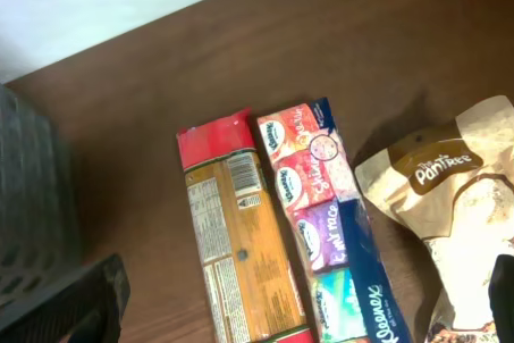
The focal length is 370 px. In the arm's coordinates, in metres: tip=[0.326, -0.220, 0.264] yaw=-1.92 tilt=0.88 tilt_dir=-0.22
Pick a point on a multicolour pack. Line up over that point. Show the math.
Multicolour pack: pixel (352, 297)
Where the gripper would land: (351, 297)
Offset right in the picture: about 0.000 m
Offset up in the picture: about 0.000 m
Picture right, in the arm's axes = (cos(yaw), sin(yaw)) = (cos(-1.92), sin(-1.92)) = (-0.342, -0.940)
Picture up, in the arm's axes = (-sin(yaw), cos(yaw)) = (0.940, -0.342)
Move = offset right * picture right + offset up * picture up = 0.000 * (-0.342, -0.940) + 0.000 * (0.940, -0.342) = (0.000, 0.000) m
Target = tip + move = (0.326, -0.220) + (0.000, 0.000) = (0.326, -0.220) m
Length of the move = sqrt(0.000^2 + 0.000^2) = 0.000 m
Lined up to begin with (within 0.02 m)? 0.000 < 0.02, so yes
